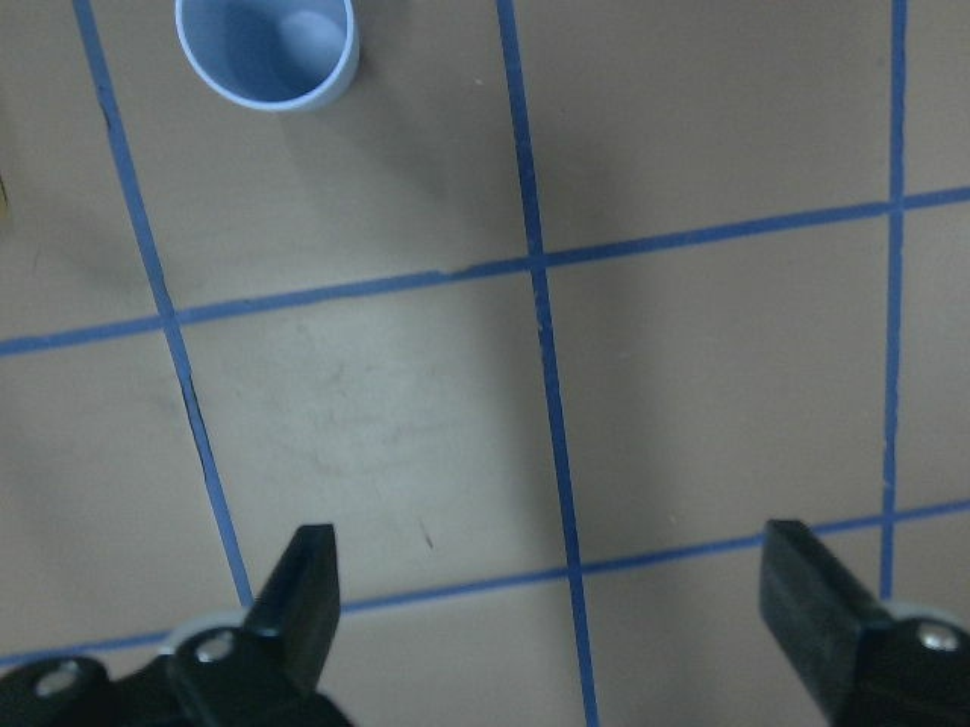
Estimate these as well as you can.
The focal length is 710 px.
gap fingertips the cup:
0.361 meters
